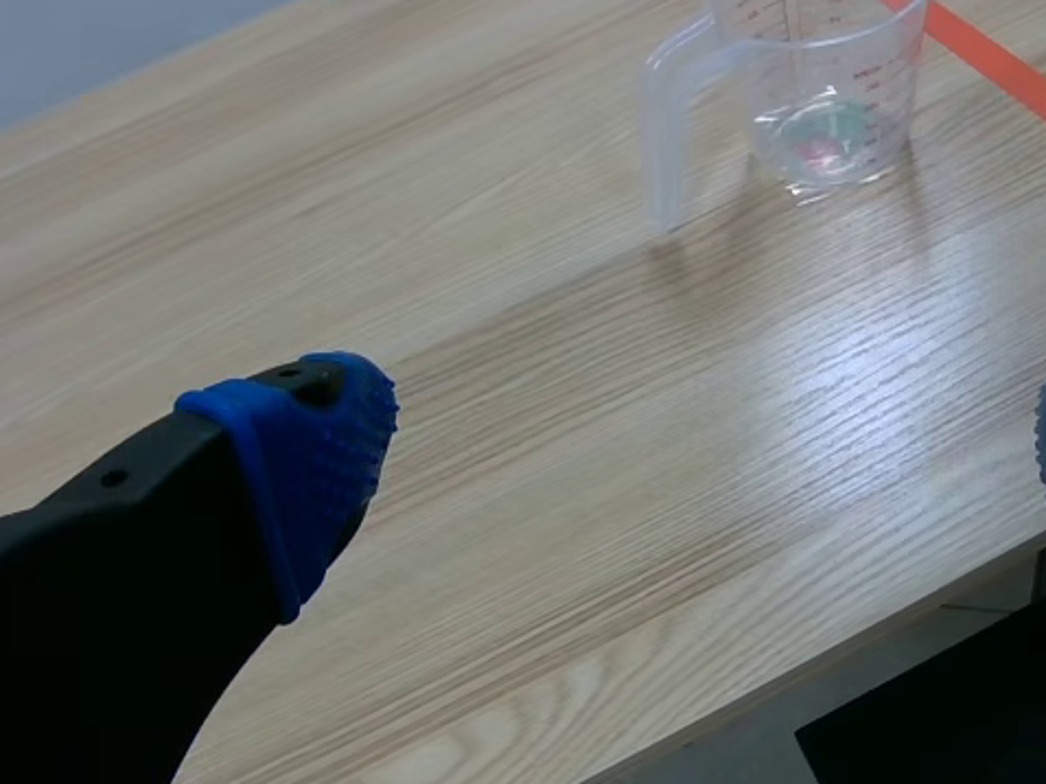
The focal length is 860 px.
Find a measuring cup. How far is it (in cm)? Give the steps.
Location: (819, 49)
Edges: (646, 77), (915, 69)
Apparent span = √((915 − 646)² + (77 − 69)²) = 269 px
Physical span ≈ 11.0 cm
Distance = focal length × physical span ÷ apparent span = 860 × 11.0 ÷ 269 = 35.2 cm
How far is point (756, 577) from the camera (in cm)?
29.2
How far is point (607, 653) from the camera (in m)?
0.288
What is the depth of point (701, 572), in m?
0.297
